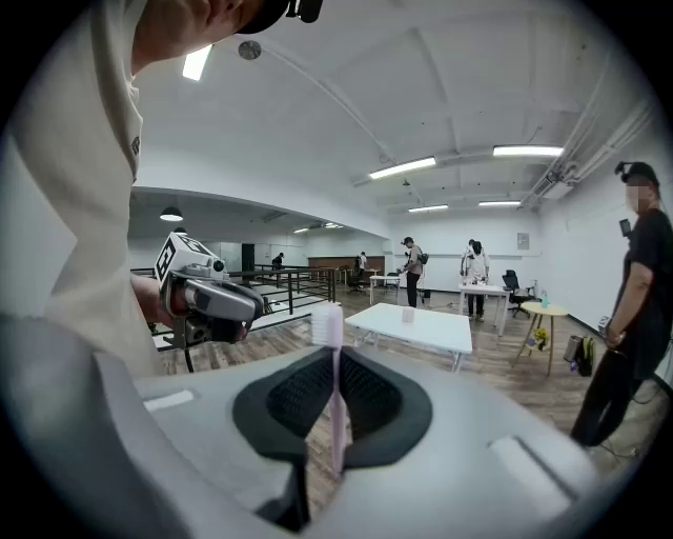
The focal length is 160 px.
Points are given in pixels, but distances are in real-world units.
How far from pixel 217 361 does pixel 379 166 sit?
4.840m

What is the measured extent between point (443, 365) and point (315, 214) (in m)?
3.441

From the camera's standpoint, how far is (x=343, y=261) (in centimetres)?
626.7

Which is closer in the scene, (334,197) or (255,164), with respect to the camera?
(255,164)

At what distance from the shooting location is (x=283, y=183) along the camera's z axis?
271.1cm

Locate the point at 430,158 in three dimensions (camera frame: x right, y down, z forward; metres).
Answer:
(1.449, -1.711, 1.993)

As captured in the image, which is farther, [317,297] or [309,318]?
[317,297]

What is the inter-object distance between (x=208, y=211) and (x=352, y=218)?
467.7 cm

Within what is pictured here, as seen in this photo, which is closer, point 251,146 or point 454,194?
point 251,146

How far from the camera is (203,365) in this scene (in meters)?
1.275

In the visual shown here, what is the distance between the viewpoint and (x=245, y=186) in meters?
2.201

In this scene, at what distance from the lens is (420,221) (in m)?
5.681

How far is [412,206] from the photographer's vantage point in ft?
17.055

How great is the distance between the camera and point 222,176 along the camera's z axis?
190.4cm

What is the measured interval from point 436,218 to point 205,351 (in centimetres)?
717.8

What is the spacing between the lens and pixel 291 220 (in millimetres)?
5208

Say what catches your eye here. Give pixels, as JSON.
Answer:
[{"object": "pink toothbrush", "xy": [334, 405]}]

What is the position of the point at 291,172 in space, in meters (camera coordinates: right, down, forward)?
(-0.916, -1.895, 2.813)
